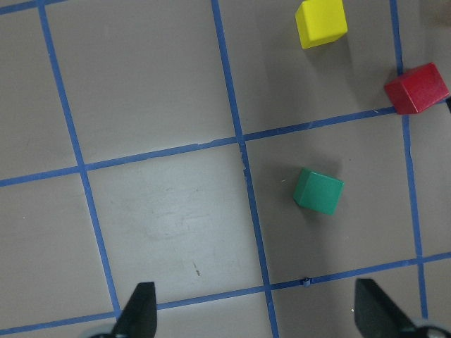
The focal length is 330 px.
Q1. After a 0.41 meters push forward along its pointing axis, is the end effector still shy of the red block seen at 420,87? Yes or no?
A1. No.

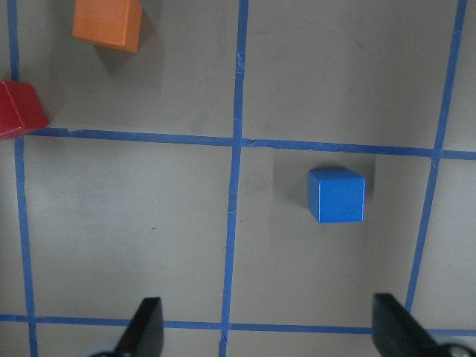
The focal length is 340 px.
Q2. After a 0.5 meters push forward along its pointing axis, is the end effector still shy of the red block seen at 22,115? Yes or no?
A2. No.

